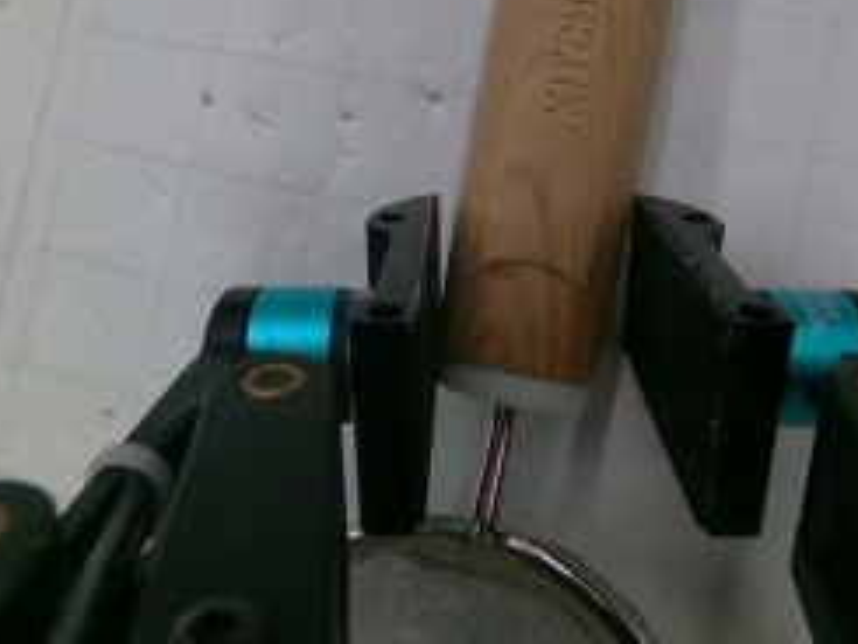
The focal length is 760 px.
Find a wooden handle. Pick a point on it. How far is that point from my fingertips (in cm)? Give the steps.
Where the fingertips would meet: pixel (527, 274), depth ≈ 11.4 cm
Wooden handle: pixel (583, 5), depth ≈ 8.8 cm
Forward = object depth - fingertip depth = 8.8 - 11.4 = -2.6 cm
Right of the fingertips ≈ 0.4 cm
Down from the fingertips ≈ -3.3 cm
Straight-line distance = √(forward² + right² + down²) = √((-2.6)² + 0.4² + (-3.3)²) = 4.2 cm
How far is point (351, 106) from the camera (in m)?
0.123
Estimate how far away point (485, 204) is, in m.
0.089
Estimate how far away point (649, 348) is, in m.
0.088
